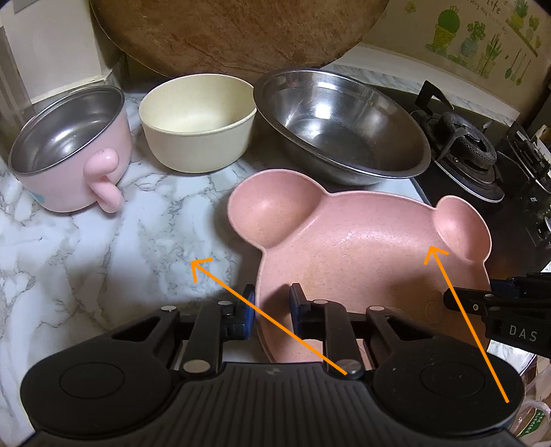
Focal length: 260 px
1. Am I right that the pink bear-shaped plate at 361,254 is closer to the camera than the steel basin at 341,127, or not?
yes
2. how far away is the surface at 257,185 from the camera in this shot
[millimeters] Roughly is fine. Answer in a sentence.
The depth of the surface at 257,185 is 191mm.
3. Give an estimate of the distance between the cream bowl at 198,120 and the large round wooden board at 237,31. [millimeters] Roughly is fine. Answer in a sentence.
As the crow flies, the cream bowl at 198,120 to the large round wooden board at 237,31 is 132mm.
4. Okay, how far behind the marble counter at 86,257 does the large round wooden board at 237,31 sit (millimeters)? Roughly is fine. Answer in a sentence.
From the viewpoint, the large round wooden board at 237,31 is farther than the marble counter at 86,257 by approximately 76mm.
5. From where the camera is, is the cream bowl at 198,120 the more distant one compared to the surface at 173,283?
yes
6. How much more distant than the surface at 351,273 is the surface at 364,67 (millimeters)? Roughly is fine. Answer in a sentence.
Behind the surface at 351,273, at a greater camera distance, sits the surface at 364,67, by 260mm.
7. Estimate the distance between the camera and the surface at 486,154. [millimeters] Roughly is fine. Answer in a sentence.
From the lens, the surface at 486,154 is about 272mm away.
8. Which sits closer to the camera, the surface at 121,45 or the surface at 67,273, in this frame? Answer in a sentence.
The surface at 121,45 and the surface at 67,273 differ in depth, and the closer of them is the surface at 67,273.
